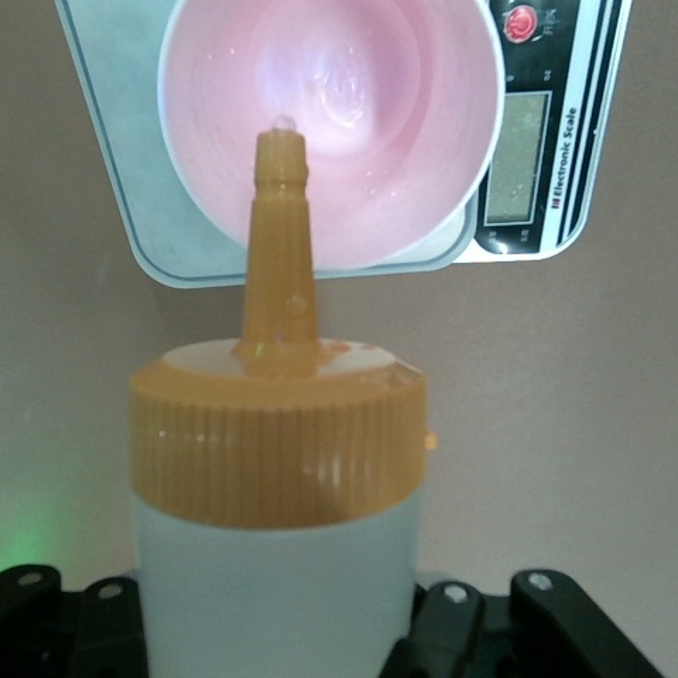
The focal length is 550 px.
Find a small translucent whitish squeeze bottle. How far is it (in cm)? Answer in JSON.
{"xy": [280, 438], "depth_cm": 7.3}
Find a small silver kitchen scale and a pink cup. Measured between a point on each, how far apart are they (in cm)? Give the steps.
Small silver kitchen scale: at (527, 208), depth ≈ 23.6 cm
Pink cup: at (390, 85), depth ≈ 18.7 cm
Gap in the image plane ≈ 7.1 cm
Depth gap = 23.6 - 18.7 = 4.9 cm
Distance = √(gap in the image plane² + depth gap²) = √(7.1² + 4.9²) = 8.6 cm
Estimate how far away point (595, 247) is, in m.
0.267
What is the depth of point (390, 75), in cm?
18.5
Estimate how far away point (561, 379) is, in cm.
31.3
